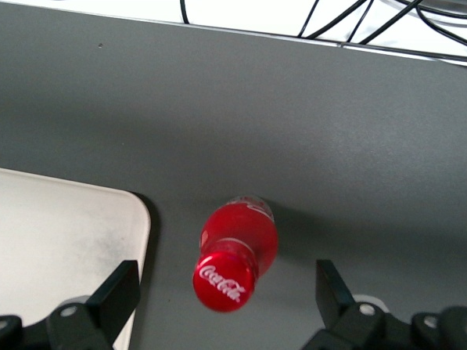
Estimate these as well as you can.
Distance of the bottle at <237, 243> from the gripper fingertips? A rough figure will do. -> 0.03 m
